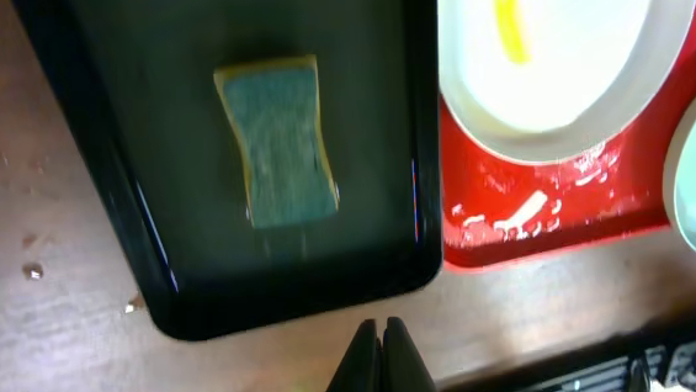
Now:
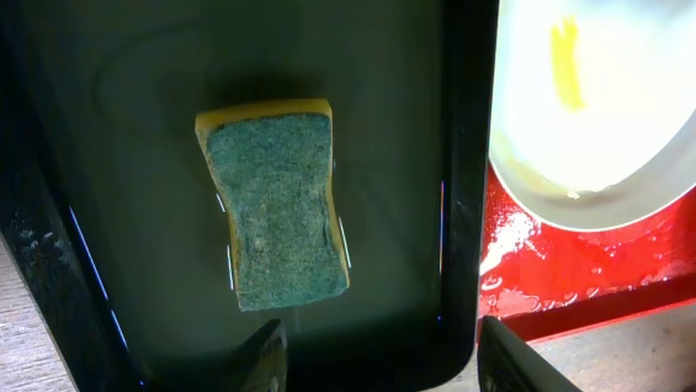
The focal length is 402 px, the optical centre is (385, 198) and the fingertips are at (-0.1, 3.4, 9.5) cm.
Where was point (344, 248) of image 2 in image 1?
[331, 174]
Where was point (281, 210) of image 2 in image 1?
[281, 143]
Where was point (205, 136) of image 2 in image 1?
[221, 85]
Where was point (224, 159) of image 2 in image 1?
[237, 103]
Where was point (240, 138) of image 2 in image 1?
[249, 87]
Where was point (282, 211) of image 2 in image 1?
[282, 144]
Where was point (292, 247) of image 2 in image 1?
[291, 173]
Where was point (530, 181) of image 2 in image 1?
[489, 125]
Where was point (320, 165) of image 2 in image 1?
[310, 107]
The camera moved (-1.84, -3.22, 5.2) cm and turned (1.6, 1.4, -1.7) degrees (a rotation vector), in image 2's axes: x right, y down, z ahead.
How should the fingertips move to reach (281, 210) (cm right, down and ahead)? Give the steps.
In image 1: (281, 143)
Lens distortion: small
Without the rotation = (281, 143) rotated by (-1.6, -1.4, 1.7) degrees = (272, 151)
Parallax in y = 151 - 210 = -59 px
Pixels from centre = 151 - 198 = -47 px
Depth = (focal length * move down - pixels from centre * move ahead) / parallax = (402 * (-3.22) - (-47) * 5.2) / (-59) = (-1294.44 - (-244.4)) / (-59) = -1050.04 / (-59) = 17.8 cm
Right of the camera = (x - centre x) * depth / focal length = (281 - 385) * 17.8 / 402 = -4.6 cm
Down from the camera = (y - centre y) * depth / focal length = (210 - 198) * 17.8 / 402 = 0.5 cm
Offset = (right, down, depth) - fingertips = (-4.6, 0.5, 17.8) - (-0.1, 3.4, 9.5) = (-4.5, -2.9, 8.3) cm
If I closed now, would that point be between the fingertips? no
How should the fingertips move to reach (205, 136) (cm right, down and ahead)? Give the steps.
In image 1: (221, 85)
Lens distortion: small
Without the rotation = (221, 85) rotated by (-1.6, -1.4, 1.7) degrees = (214, 91)
Parallax in y = 91 - 136 = -45 px
Pixels from centre = 91 - 198 = -107 px
Depth = (focal length * move down - pixels from centre * move ahead) / parallax = (402 * (-3.22) - (-107) * 5.2) / (-45) = (-1294.44 - (-556.4)) / (-45) = -738.04 / (-45) = 16.4 cm
Right of the camera = (x - centre x) * depth / focal length = (205 - 385) * 16.4 / 402 = -7.3 cm
Down from the camera = (y - centre y) * depth / focal length = (136 - 198) * 16.4 / 402 = -2.5 cm
Offset = (right, down, depth) - fingertips = (-7.3, -2.5, 16.4) - (-0.1, 3.4, 9.5) = (-7.2, -5.9, 6.9) cm
If I closed now, would that point be between the fingertips? no
